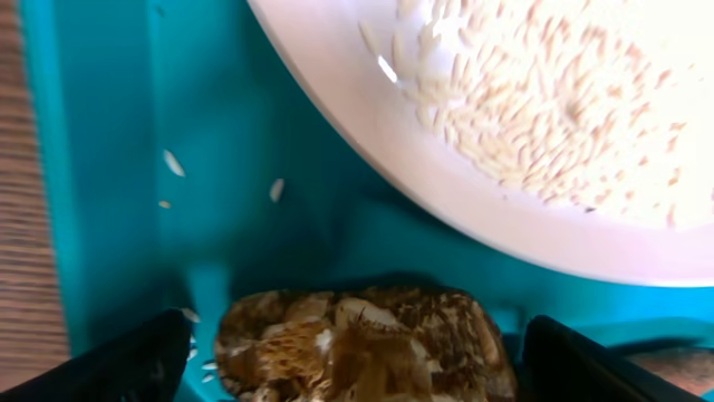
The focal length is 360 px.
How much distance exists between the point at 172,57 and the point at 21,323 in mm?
88

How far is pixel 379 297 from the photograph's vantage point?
0.273 feet

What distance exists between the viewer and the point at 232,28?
7.8 centimetres

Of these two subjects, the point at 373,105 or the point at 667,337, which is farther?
the point at 667,337

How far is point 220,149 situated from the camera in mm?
86

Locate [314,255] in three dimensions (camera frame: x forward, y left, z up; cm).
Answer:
(9.4, 1.1, -1.4)

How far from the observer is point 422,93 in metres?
0.078

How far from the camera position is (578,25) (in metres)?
0.073

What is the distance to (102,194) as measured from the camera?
3.11 inches

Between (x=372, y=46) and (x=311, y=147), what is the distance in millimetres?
26

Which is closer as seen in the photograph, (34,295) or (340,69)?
(340,69)

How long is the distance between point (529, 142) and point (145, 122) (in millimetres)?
87

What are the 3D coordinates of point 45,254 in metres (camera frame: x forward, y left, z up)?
(0.096, 0.083, -0.014)

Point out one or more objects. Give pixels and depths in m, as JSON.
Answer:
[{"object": "brown food chunk", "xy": [356, 343], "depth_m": 0.081}]

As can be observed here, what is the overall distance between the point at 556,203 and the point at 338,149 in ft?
0.173

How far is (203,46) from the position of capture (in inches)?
3.13

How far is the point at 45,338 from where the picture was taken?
10.3 centimetres
